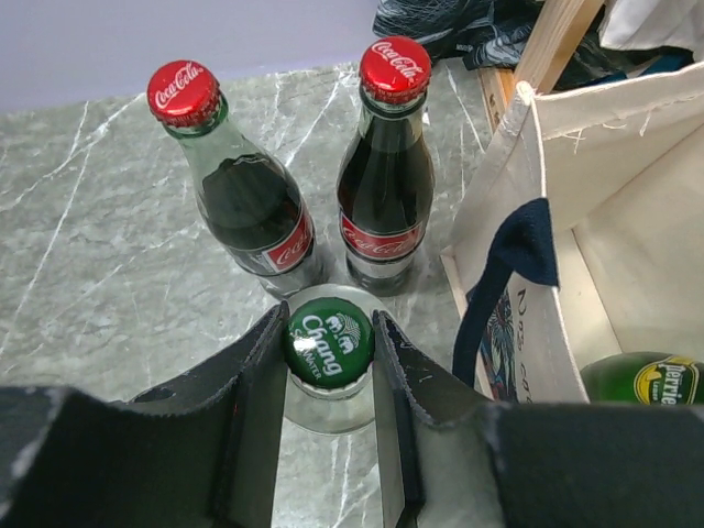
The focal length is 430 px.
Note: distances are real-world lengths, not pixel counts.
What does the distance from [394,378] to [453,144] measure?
425 millimetres

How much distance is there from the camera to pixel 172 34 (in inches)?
17.62

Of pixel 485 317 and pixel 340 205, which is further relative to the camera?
pixel 340 205

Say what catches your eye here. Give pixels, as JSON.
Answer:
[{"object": "glass bottle", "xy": [328, 347]}]

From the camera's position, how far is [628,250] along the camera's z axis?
1.192 feet

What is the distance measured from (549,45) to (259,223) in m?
0.29

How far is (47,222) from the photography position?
0.46m

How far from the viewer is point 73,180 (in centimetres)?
47.4

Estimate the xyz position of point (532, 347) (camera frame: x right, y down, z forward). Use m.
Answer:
(0.091, 0.040, 0.213)

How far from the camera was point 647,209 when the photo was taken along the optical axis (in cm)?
32.4

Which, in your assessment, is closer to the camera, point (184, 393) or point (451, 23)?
point (184, 393)

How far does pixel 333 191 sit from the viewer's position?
45.9 centimetres

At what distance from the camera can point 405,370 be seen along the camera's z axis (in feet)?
0.31

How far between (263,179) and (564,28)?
0.27m

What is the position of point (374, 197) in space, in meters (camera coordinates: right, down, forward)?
(0.013, -0.038, 0.236)

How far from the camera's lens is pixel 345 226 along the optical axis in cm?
28.3

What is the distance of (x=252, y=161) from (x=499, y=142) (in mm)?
129

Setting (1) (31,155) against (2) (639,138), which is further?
(1) (31,155)
